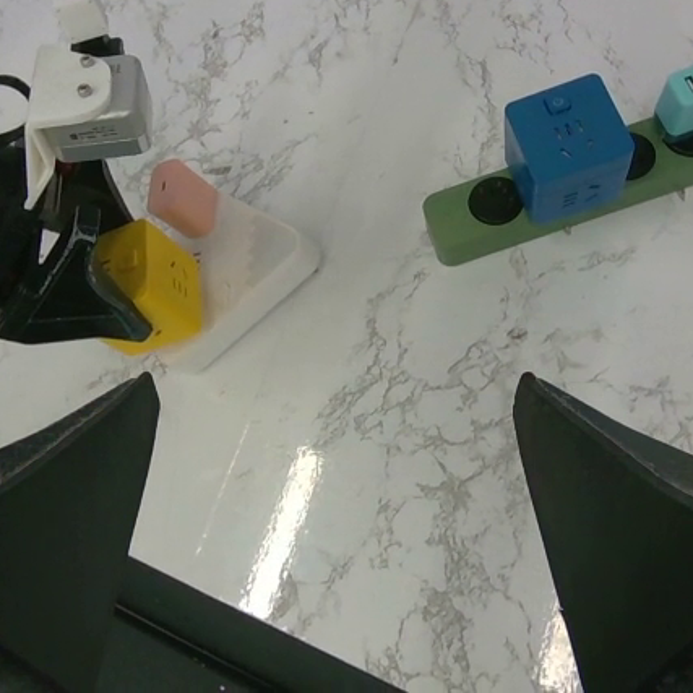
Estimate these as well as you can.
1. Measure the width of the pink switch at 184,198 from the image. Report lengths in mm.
54
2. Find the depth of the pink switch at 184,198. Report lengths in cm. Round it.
44
